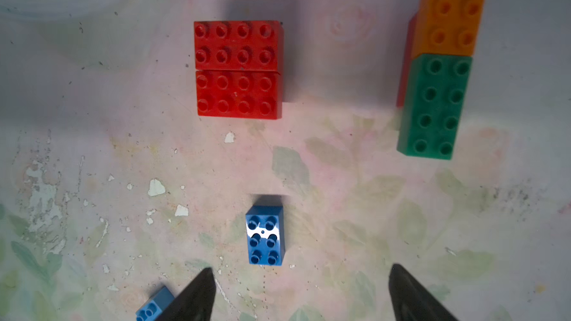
(1) Seen from the camera, does reaching the small blue brick seen at x=264, y=217 from its left put the hand between the green brick seen at x=438, y=73 and the small blue brick seen at x=264, y=217? Answer in JSON.
Solution: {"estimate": "no"}
(2) From the camera's view, which way, right or left, would the gripper need to slide to meet the green brick seen at x=438, y=73? Answer in JSON.
Solution: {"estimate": "right"}
